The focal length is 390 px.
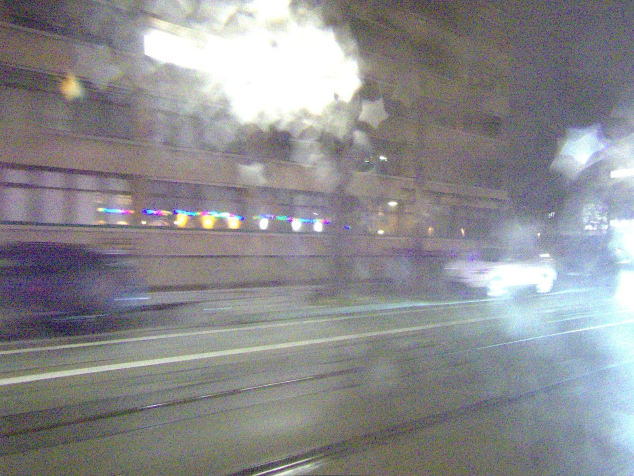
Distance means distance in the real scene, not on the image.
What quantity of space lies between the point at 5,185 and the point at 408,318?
18638 millimetres

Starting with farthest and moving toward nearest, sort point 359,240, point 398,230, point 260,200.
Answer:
point 398,230 → point 359,240 → point 260,200

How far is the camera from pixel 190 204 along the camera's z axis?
21.7 metres

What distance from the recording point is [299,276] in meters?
14.3

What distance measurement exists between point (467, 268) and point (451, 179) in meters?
20.7

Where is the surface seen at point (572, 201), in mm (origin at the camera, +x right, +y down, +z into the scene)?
(27616, -3776, 41354)

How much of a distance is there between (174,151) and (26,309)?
51.0 ft

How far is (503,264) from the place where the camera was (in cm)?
1247

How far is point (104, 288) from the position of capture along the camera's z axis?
7093mm

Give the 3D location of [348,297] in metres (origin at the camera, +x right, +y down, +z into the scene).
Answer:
(0.82, 1.50, 10.18)

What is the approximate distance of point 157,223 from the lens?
68.2ft

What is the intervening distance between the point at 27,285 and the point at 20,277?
0.16 m

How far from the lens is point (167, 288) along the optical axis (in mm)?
11921

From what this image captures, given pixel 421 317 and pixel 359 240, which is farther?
pixel 359 240

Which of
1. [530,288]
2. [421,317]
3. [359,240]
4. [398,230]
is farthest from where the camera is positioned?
[398,230]

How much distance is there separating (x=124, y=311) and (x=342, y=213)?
215 inches

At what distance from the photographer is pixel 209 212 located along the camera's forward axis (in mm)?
22243

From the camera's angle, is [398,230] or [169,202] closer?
[169,202]

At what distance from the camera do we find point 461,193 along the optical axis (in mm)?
31558

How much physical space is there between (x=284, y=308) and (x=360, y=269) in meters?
7.29

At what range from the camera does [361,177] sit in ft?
87.5

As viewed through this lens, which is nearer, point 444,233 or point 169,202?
point 169,202

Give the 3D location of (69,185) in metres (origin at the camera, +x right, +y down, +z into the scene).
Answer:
(-11.66, -2.40, 18.79)
